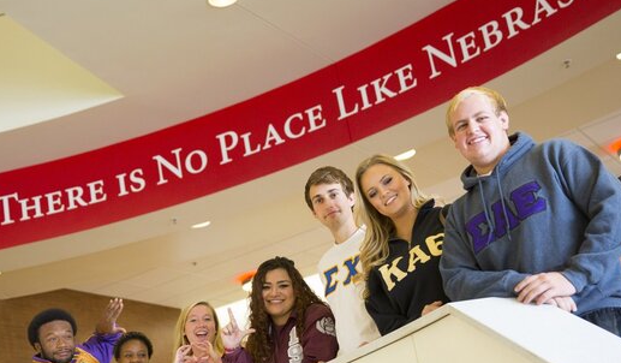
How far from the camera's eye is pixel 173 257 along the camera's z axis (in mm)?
8353

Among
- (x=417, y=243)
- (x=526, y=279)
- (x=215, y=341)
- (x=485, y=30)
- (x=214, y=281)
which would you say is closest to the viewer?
(x=526, y=279)

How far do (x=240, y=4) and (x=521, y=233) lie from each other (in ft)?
10.2

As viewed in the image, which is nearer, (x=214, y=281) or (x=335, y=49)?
(x=335, y=49)

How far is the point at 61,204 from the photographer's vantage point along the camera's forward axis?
20.3 feet

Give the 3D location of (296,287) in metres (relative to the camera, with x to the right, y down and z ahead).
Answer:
(-0.06, 0.43, 3.45)

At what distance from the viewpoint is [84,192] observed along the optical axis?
6200 millimetres

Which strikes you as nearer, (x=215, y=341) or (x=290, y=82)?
(x=215, y=341)

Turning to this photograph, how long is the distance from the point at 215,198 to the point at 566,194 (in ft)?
12.5

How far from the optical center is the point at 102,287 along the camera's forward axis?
9375 mm

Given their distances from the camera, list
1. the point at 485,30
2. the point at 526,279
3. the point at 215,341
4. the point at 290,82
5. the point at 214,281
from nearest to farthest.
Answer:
the point at 526,279, the point at 215,341, the point at 485,30, the point at 290,82, the point at 214,281

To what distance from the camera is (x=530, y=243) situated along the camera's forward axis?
2.35 metres

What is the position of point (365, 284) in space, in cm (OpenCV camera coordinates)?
(20, 37, 309)

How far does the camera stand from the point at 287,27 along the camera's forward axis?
17.8ft

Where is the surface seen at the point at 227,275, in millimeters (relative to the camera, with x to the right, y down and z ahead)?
(-957, 1088, 9782)

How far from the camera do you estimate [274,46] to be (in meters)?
5.59

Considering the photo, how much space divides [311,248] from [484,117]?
682cm

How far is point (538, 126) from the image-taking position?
670 centimetres

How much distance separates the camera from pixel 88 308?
9.43 metres

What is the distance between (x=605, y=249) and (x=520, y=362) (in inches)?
23.2

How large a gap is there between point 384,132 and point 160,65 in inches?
59.9

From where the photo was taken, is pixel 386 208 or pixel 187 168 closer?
pixel 386 208

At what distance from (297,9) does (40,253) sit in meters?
2.77
